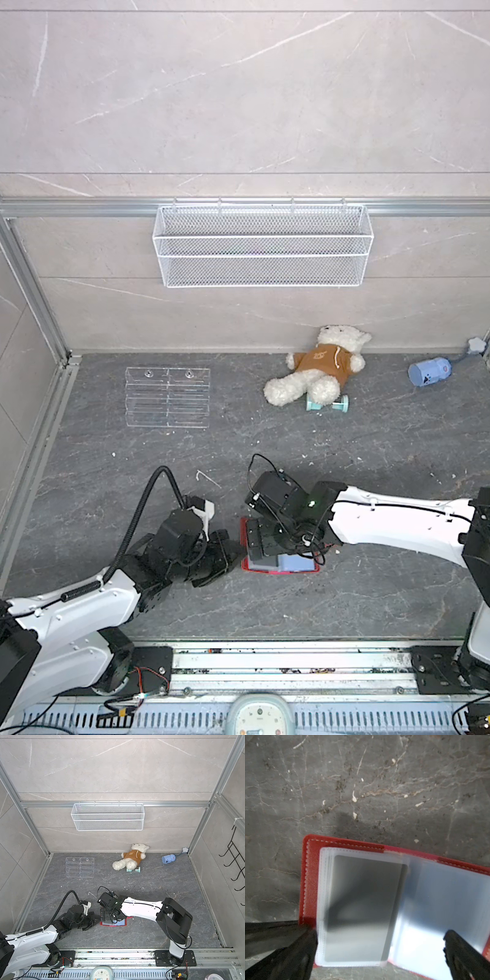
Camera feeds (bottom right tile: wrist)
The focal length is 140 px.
[request] need the TCP aimed at the dark grey credit card near <363, 904>, camera frame up or down?
(a) up (b) down
[reply] a
[request] Is it a move to the right to line the TCP up with the dark grey credit card near <363, 904>?
(a) No (b) Yes
[reply] a
